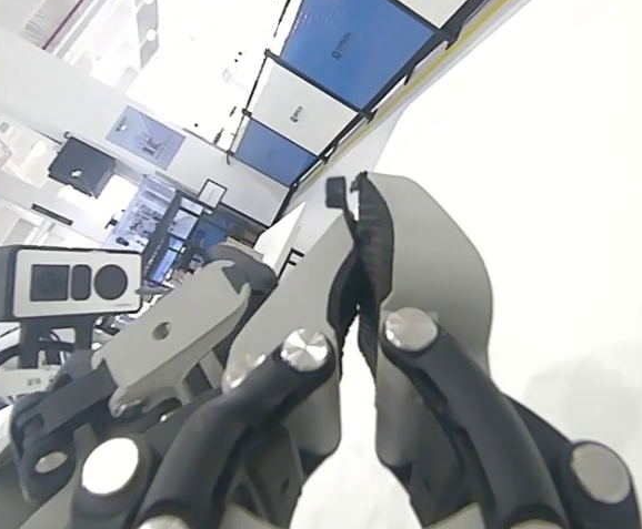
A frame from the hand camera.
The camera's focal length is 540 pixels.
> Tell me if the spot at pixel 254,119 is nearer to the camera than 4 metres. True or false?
false
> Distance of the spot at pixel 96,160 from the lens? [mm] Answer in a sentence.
In camera coordinates, the spot at pixel 96,160 has a depth of 5601 millimetres.
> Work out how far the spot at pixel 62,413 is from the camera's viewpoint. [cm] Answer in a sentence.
The camera is separated from the spot at pixel 62,413 by 16.3 centimetres.
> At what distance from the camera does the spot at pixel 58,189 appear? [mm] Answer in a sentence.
The spot at pixel 58,189 has a depth from the camera of 5910 millimetres.
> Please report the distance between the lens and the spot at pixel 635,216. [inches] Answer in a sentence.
The z-distance from the camera to the spot at pixel 635,216 is 8.7 inches.
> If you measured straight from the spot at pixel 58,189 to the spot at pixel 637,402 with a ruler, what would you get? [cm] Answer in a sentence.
The straight-line distance between the spot at pixel 58,189 and the spot at pixel 637,402 is 655.4 centimetres.
